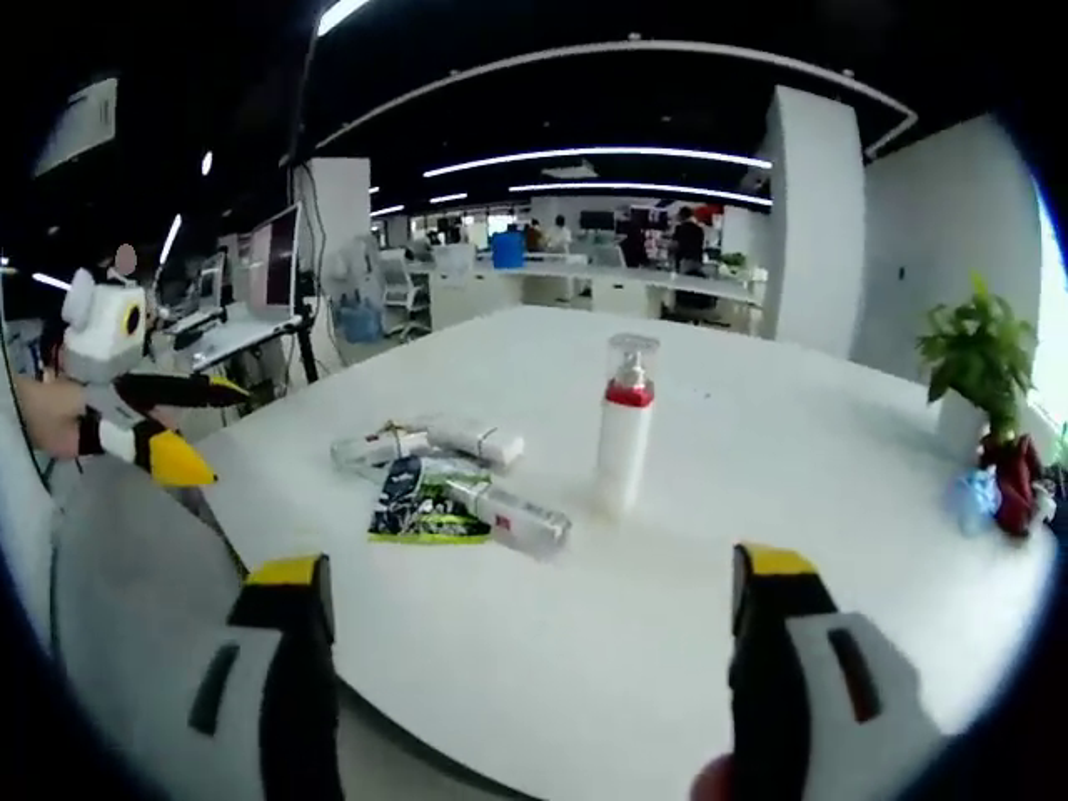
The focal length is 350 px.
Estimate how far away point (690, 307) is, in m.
3.071
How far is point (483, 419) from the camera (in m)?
0.486
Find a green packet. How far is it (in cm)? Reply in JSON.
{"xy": [418, 513], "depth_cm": 30.8}
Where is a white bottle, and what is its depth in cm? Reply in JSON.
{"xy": [628, 392], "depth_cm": 26.1}
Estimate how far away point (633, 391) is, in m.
0.259
